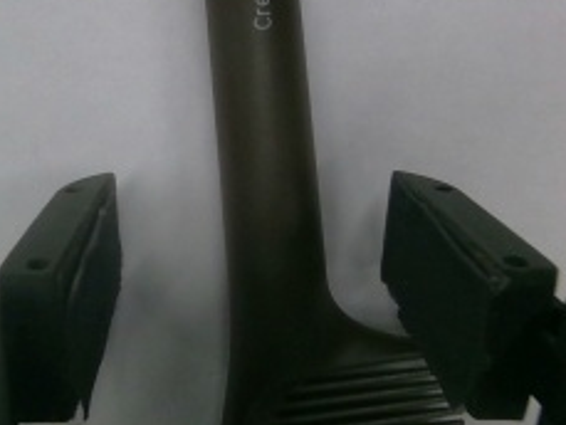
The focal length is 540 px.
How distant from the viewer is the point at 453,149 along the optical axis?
12.5cm

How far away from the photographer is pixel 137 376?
107mm

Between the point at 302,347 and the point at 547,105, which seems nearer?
the point at 302,347

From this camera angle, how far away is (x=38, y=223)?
73 mm

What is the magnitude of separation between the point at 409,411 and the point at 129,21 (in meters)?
0.093

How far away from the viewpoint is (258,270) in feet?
0.338

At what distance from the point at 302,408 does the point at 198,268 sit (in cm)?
3.6

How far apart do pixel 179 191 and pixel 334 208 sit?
0.034m

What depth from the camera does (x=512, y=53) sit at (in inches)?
5.12

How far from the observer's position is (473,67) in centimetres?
12.8

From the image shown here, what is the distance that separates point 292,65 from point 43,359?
0.199ft

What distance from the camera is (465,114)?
0.126m

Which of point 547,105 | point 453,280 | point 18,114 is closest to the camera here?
point 453,280

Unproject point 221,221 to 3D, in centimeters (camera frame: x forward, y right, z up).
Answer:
(11.3, -1.3, -0.2)

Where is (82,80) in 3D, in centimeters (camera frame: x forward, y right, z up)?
(10.9, -4.3, 2.8)

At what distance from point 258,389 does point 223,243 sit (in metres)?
0.029

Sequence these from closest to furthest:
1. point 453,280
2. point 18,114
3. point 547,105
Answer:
point 453,280 < point 18,114 < point 547,105

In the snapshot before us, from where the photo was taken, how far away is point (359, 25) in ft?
0.403

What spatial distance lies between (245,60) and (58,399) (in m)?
0.060

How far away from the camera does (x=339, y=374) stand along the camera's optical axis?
91mm

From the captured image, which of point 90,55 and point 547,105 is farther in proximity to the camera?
point 547,105

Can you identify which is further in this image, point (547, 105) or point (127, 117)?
point (547, 105)

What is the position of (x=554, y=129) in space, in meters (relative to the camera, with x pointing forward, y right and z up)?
(0.131, 0.061, 0.019)
